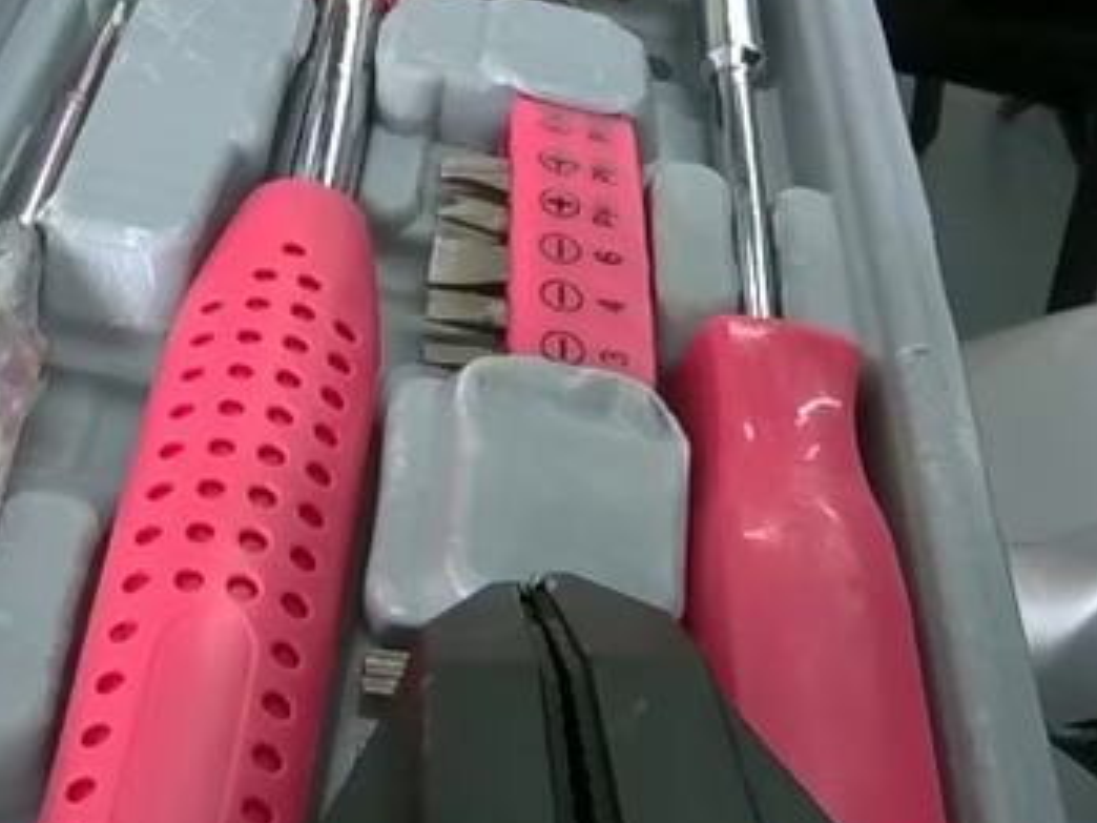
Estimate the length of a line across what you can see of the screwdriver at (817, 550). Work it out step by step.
Physical span ≈ 2.0 cm
Edge pixels: (688, 576), (889, 536)
Apparent span = √((889 − 688)² + (576 − 536)²) = 205 px
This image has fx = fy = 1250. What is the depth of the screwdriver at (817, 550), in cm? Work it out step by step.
Distance from the camera = focal length × physical span ÷ apparent span = 1250 × 2.0 ÷ 205 = 12.2 cm
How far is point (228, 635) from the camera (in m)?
0.100
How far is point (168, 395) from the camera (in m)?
0.115
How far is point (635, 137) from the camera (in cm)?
15.7
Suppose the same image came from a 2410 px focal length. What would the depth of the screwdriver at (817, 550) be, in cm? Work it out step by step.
Distance from the camera = focal length × physical span ÷ apparent span = 2410 × 2.0 ÷ 205 = 23.5 cm
